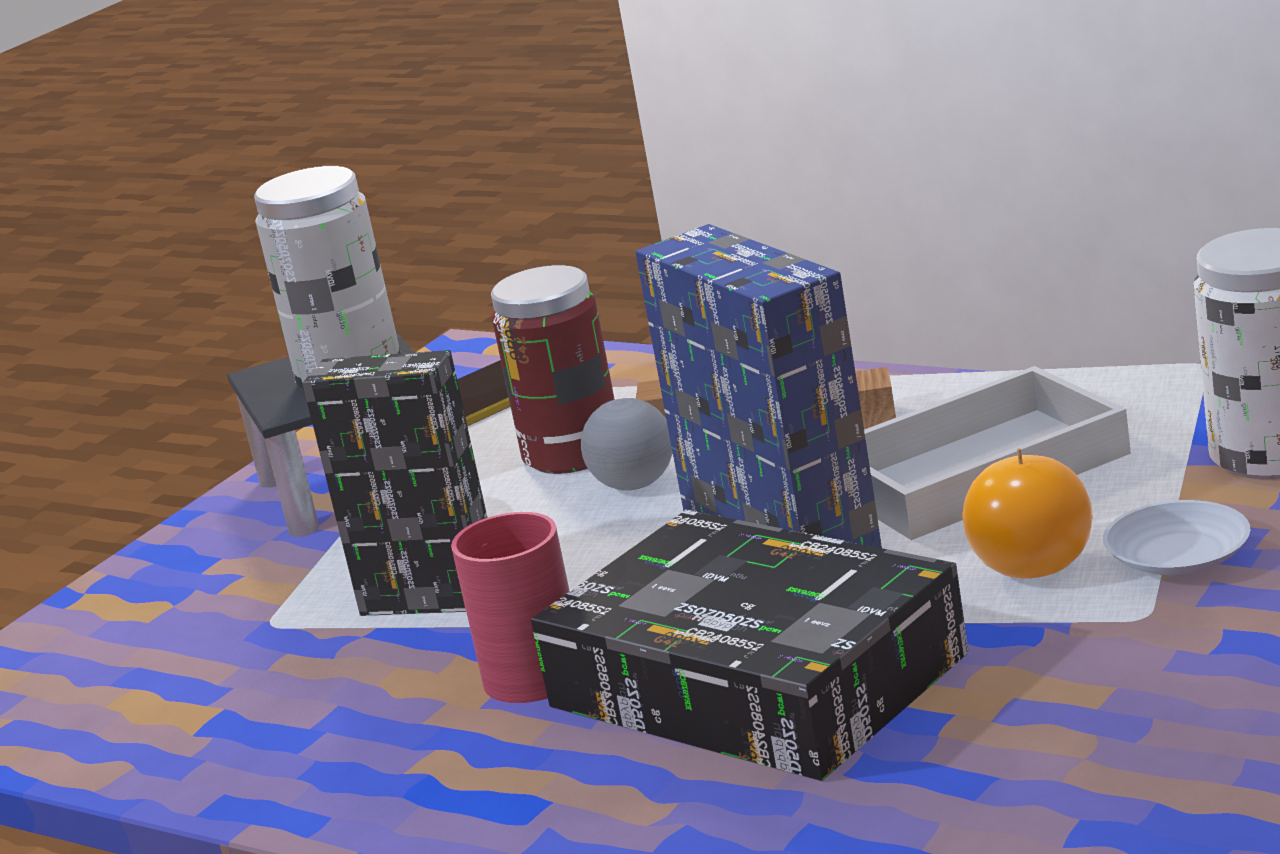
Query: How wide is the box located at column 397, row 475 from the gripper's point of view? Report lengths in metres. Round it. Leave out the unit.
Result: 0.1
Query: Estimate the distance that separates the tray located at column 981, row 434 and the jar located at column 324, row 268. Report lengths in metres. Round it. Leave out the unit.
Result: 0.5
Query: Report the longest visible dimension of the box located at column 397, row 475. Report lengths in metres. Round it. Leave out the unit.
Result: 0.2
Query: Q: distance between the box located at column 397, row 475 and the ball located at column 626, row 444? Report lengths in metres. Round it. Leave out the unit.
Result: 0.2
